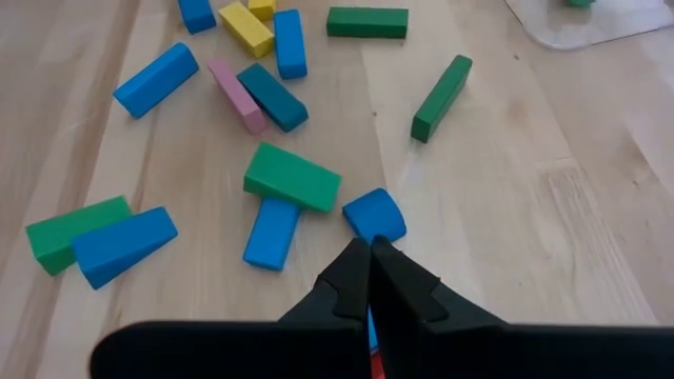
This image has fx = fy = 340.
### Please determine whether the spot at (x=162, y=274) is closer to the camera than the spot at (x=312, y=296). (Y/N)
N

### Taking depth into account, what's the distance between the spot at (x=85, y=197) and the spot at (x=88, y=313)?
94 mm

### What's nearer the camera in this picture, the spot at (x=568, y=251) or the spot at (x=85, y=197)?
the spot at (x=568, y=251)

